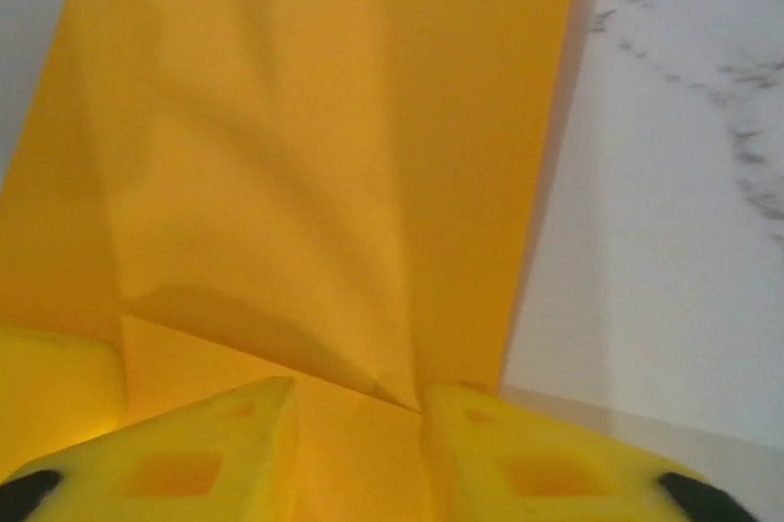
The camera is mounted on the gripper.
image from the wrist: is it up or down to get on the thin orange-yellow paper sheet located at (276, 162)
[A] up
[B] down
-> [A]
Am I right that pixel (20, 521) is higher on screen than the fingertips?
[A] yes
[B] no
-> [B]
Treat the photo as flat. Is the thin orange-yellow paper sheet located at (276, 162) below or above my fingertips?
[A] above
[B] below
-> [A]
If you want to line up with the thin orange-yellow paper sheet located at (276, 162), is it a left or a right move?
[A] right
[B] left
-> [B]
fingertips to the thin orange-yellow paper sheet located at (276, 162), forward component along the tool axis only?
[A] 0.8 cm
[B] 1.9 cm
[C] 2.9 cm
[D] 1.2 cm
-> [C]
